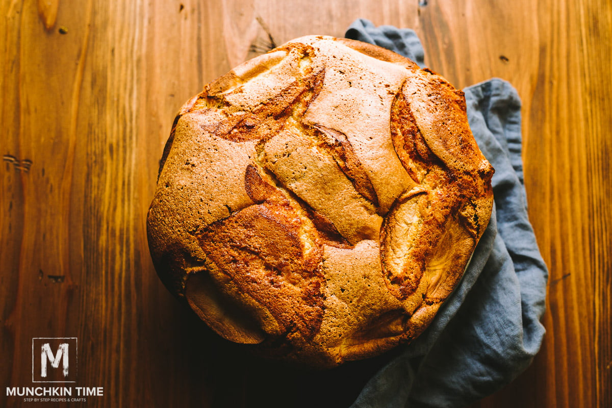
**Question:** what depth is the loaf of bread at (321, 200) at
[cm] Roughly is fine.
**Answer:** 35 centimetres

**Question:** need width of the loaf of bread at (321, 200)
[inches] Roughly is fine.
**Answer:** 10 inches

